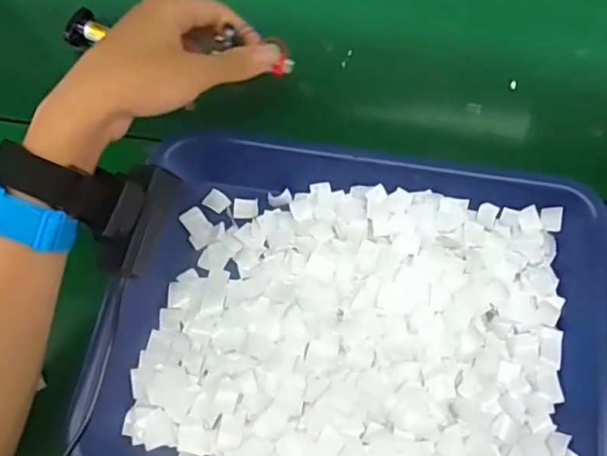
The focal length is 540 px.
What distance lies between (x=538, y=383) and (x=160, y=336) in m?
0.27

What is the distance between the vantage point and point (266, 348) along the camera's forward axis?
1.225 feet

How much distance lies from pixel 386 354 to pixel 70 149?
0.747ft

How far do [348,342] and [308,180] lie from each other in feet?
0.42

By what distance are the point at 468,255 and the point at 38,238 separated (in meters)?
0.27

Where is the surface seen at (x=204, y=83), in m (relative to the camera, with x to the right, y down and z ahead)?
(-0.061, -0.090, 0.357)

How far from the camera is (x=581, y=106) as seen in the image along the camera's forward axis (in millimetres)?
546

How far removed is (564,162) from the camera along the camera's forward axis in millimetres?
555

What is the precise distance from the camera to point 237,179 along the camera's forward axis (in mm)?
438

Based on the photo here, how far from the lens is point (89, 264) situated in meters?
0.36

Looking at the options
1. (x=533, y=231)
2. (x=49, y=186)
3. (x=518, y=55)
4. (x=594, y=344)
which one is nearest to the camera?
(x=49, y=186)

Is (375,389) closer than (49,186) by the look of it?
No

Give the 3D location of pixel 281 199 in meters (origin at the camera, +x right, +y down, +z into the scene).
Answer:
(-0.016, -0.021, 0.417)

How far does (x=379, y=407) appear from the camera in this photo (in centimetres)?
35.1

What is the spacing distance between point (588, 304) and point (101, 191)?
1.057ft

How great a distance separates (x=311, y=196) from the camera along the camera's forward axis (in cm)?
42.1

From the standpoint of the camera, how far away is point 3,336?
0.32 meters

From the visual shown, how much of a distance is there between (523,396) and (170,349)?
0.806 ft

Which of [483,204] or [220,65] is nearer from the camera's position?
[220,65]

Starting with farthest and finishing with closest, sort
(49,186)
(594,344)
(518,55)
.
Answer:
1. (518,55)
2. (594,344)
3. (49,186)

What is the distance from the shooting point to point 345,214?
410 millimetres

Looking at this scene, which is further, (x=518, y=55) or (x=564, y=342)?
(x=518, y=55)

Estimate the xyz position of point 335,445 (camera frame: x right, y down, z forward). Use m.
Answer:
(0.021, 0.140, 0.343)
